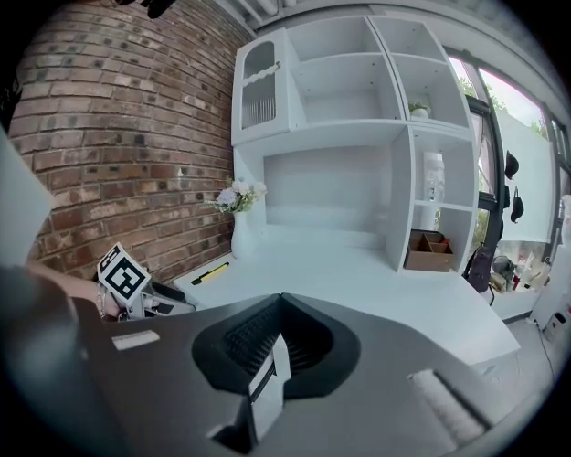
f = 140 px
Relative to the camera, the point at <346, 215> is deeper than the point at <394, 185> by 10.1 inches.
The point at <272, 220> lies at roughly 37.2 inches from the camera.
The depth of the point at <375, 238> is 24.4 inches.
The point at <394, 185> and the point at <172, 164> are 36.6 inches apart.
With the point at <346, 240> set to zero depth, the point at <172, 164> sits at -9.9 inches.
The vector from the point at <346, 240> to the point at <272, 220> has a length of 19.6 inches.
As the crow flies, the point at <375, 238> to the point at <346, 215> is 8.0 inches.
